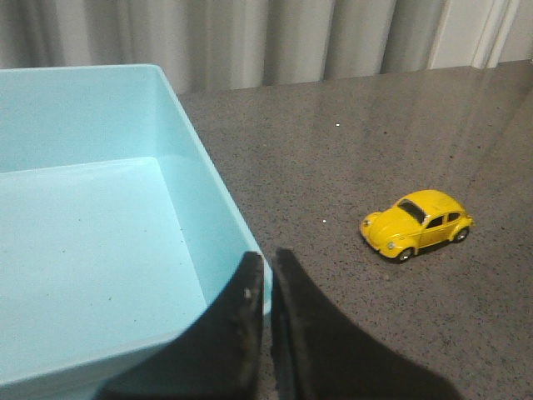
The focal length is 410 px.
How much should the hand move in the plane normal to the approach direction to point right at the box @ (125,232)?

left: 11.4 cm, down: 8.6 cm

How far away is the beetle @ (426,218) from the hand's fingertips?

26.2 cm

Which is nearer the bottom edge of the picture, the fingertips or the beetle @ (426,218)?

the fingertips

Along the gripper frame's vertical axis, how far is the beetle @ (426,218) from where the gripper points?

down: 7.6 cm

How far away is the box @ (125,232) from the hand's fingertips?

25.4 cm

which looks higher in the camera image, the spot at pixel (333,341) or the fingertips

the fingertips

